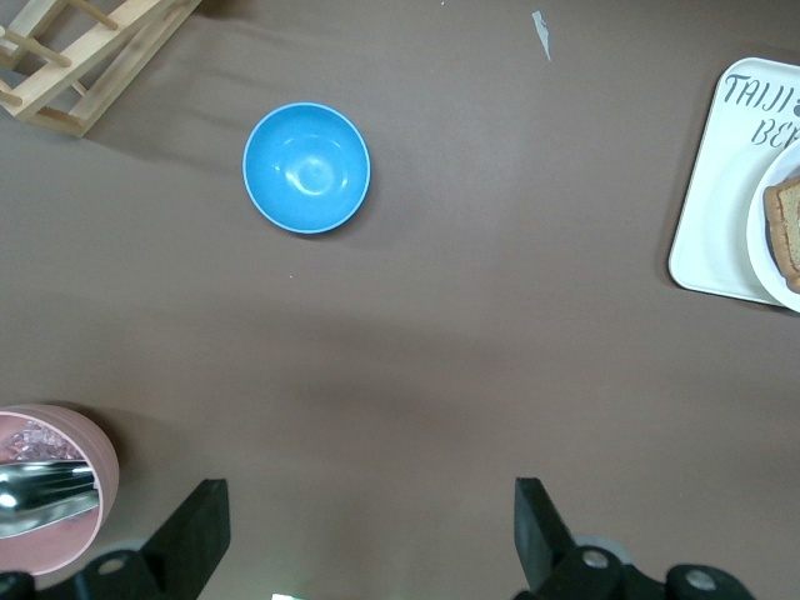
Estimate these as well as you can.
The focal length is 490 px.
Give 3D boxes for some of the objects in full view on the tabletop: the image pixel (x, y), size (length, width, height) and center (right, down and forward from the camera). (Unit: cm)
1. blue bowl: [306, 168], [13.2, 12.9, 4.4], [-10.0, -14.3, 53.8] cm

